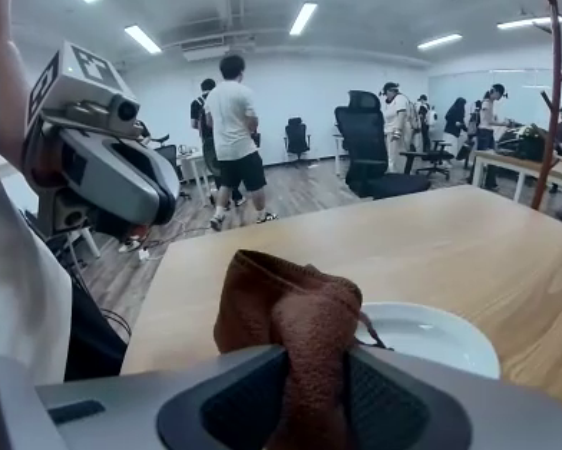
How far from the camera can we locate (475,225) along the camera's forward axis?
11.93 inches

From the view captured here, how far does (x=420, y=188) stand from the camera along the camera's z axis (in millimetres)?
1316

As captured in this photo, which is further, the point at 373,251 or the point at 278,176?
the point at 278,176

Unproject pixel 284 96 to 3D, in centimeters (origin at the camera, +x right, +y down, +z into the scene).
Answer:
(1.9, -291.0, 460.8)

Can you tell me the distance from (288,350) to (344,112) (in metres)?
1.757

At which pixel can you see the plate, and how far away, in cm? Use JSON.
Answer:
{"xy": [437, 337], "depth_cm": 13.9}

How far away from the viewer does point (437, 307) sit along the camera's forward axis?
0.177 m

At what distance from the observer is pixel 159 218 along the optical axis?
134 mm

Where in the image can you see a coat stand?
[558, 48]

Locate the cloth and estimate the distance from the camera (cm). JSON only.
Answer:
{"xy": [288, 310], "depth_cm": 11.3}

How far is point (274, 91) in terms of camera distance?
455.1 cm

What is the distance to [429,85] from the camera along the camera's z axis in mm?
4470

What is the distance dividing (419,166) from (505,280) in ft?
14.206

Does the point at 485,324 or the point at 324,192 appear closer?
the point at 485,324

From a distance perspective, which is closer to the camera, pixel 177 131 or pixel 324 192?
pixel 324 192

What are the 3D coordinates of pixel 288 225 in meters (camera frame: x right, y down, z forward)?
(0.015, 0.001, 0.413)

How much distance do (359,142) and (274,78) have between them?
401.2cm

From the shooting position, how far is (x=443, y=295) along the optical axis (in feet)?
0.616

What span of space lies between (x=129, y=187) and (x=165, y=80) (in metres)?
5.531

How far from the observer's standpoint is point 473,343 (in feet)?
0.386
